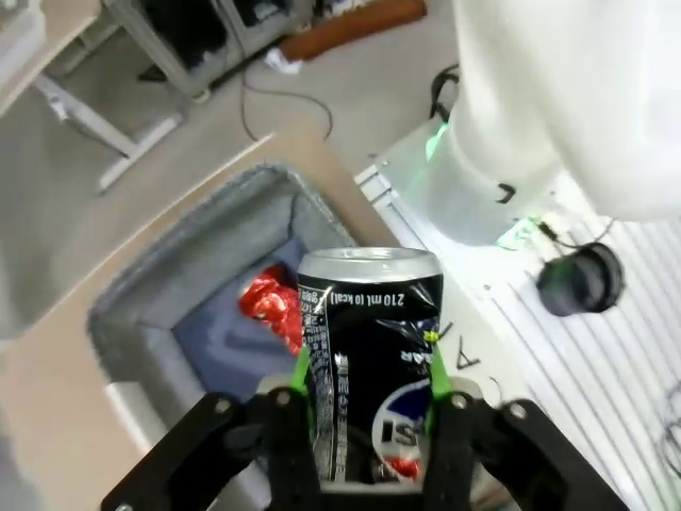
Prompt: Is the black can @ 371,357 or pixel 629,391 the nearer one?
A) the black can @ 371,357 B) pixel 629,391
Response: A)

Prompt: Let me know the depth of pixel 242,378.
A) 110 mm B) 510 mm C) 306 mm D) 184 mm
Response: C)

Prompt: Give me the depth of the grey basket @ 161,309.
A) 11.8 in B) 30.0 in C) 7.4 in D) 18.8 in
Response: A)

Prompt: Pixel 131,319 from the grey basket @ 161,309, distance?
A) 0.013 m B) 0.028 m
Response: B)

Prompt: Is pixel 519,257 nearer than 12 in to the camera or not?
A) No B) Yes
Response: A)

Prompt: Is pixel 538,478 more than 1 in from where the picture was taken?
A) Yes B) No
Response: A)

